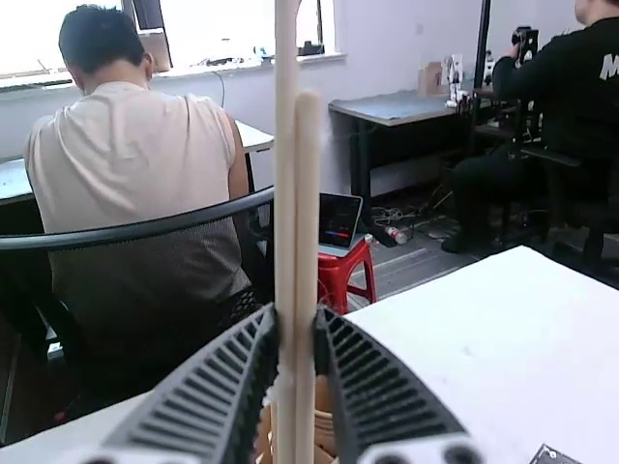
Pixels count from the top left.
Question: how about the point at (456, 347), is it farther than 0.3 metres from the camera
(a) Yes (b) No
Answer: a

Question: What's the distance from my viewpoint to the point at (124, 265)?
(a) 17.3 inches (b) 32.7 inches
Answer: b

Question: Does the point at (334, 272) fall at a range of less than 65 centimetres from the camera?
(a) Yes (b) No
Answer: b

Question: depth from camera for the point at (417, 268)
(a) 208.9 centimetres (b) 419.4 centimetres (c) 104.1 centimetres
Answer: a

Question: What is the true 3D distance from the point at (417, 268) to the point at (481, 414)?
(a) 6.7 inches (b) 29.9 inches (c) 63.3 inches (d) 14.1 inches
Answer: c

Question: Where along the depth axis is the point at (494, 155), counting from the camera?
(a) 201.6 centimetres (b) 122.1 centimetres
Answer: a

